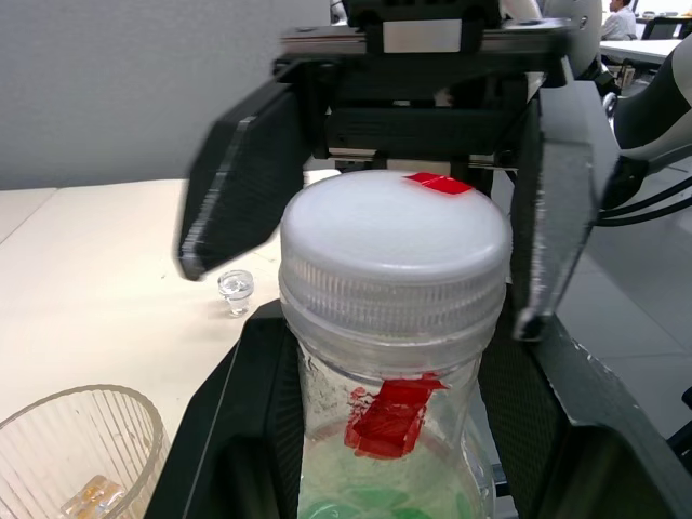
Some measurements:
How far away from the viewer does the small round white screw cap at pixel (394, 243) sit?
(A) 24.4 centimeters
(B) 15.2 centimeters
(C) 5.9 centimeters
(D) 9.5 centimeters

C

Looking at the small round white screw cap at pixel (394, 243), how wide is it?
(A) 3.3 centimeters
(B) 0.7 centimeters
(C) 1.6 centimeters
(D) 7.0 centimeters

A

